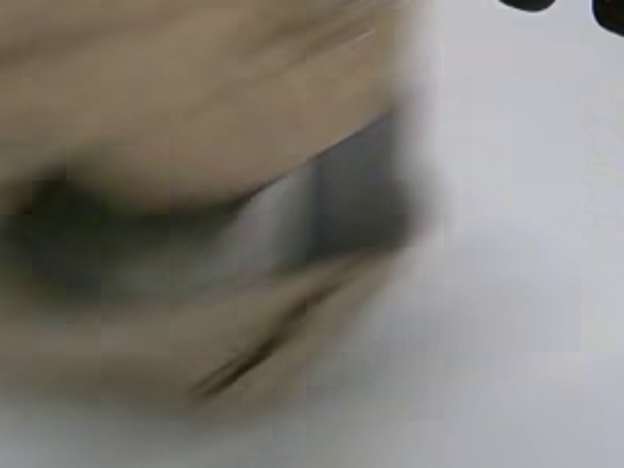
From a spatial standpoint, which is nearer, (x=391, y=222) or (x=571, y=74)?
(x=391, y=222)

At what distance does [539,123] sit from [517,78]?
33 mm

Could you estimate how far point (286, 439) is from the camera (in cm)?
27.8

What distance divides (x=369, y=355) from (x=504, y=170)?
5.75 inches

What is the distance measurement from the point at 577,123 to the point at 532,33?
74 mm

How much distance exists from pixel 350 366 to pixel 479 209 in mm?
118

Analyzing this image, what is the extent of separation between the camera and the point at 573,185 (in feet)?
1.414

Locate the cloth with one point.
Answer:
(114, 157)

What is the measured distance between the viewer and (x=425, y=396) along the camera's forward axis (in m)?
0.312

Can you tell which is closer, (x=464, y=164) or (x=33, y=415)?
(x=33, y=415)

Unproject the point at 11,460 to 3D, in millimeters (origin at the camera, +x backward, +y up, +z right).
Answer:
(-238, -63, -84)

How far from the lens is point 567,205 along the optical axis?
16.50 inches

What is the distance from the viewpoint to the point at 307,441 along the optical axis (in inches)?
11.08

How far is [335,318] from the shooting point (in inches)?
12.43

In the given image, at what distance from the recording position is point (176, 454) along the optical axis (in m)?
0.260

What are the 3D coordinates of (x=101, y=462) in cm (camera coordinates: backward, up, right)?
(-24.9, -6.6, -6.1)

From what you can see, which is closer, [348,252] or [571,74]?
[348,252]

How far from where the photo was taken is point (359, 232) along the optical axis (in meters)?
0.346
